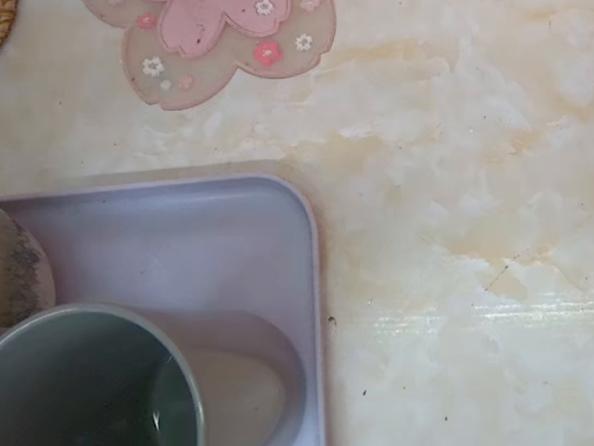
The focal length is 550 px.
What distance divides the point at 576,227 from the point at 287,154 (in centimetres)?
16.1

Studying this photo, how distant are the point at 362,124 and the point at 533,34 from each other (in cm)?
10.9

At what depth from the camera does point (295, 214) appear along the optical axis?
1.000ft

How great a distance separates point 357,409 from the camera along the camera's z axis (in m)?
0.283

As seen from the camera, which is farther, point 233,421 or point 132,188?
point 132,188

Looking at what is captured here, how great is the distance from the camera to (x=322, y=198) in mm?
306

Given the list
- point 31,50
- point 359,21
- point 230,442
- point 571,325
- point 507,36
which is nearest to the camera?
point 230,442

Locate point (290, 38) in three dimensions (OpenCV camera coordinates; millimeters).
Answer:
(-1, -99, 326)

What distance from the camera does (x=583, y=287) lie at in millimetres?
259

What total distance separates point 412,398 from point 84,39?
0.264m

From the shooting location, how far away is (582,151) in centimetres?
27.0

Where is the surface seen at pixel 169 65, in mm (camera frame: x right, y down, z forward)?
(-66, -84, 343)

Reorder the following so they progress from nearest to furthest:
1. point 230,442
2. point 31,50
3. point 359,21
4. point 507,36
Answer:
point 230,442 → point 507,36 → point 359,21 → point 31,50

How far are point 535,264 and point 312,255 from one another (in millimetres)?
117

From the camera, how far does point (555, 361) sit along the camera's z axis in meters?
0.258

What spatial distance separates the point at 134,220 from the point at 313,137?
0.101 m

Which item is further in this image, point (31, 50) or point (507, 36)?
point (31, 50)

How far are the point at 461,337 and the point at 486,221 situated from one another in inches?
2.29

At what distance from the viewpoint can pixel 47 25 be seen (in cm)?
36.8

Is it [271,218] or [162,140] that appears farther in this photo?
[162,140]

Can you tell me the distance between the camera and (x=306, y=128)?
12.40 inches

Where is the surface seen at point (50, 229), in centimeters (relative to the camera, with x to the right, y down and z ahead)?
(-12.0, 0.2, 34.0)

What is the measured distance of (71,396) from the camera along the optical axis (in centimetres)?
23.9
